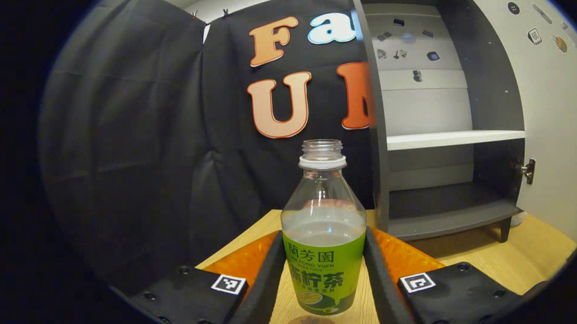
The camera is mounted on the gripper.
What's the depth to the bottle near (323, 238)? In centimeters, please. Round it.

11

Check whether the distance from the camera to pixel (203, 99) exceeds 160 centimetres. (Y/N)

N.

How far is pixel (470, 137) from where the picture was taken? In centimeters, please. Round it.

21

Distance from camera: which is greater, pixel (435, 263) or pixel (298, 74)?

pixel (298, 74)

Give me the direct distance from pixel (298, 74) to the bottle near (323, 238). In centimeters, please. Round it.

79

